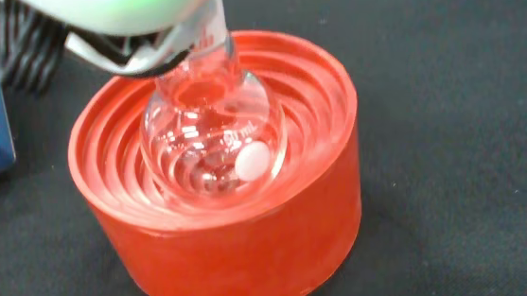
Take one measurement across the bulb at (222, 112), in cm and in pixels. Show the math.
Real span: about 4.7 cm
Endpoints: (145, 164), (265, 85)
Apparent span = sqrt((265 - 145)^2 + (164 - 85)^2) = 144 px
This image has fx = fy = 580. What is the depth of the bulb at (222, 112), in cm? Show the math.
Depth = focal length * real span / apparent span = 580 * 4.7 / 144 = 18.9 cm
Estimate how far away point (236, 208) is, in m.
0.168
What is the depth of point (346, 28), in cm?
28.5
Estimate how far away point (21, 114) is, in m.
0.295
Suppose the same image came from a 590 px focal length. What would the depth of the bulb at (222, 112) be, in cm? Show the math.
Depth = focal length * real span / apparent span = 590 * 4.7 / 144 = 19.3 cm
